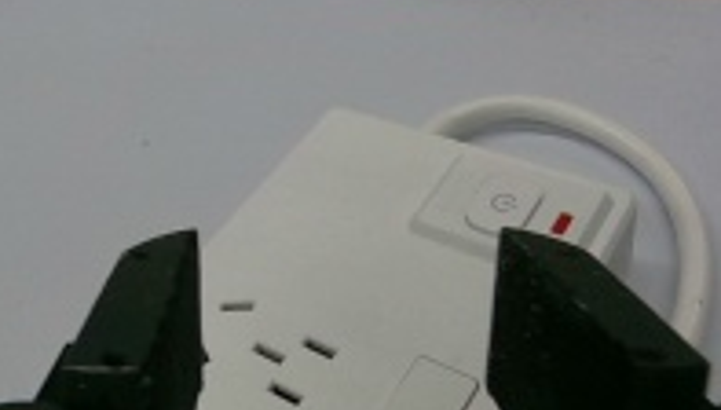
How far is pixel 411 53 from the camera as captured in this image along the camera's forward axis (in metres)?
0.276

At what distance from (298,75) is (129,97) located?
0.204 feet

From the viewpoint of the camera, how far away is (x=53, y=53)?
0.311 meters

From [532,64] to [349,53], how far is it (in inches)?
2.44

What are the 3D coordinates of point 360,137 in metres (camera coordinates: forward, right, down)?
(0.213, -0.001, -0.018)

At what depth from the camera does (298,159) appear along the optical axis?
0.210 m

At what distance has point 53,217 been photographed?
0.800ft

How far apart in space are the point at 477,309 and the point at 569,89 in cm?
10.7

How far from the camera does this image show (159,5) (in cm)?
32.4

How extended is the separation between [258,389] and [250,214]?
0.169ft

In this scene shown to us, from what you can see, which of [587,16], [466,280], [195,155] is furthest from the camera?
[587,16]

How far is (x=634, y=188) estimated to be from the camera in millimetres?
220

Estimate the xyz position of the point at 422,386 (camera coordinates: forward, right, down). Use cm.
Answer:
(15.7, 1.2, 3.6)

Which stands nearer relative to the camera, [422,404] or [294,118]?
[422,404]

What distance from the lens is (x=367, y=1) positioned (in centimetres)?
30.1

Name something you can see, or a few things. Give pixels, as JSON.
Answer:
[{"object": "white cord", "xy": [689, 250]}]

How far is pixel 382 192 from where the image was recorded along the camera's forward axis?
7.75 inches

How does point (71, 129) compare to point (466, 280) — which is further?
point (71, 129)
